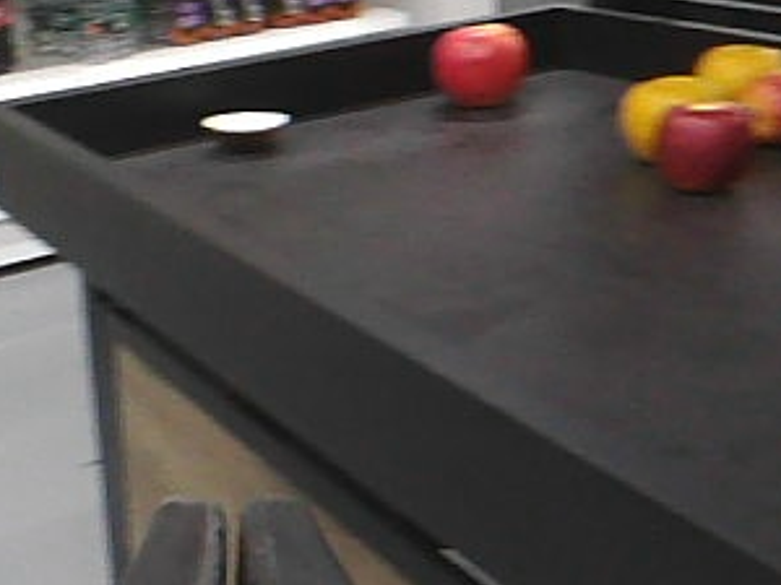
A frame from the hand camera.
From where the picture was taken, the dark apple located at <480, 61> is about 133 cm away.
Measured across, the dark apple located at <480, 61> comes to 10 cm.
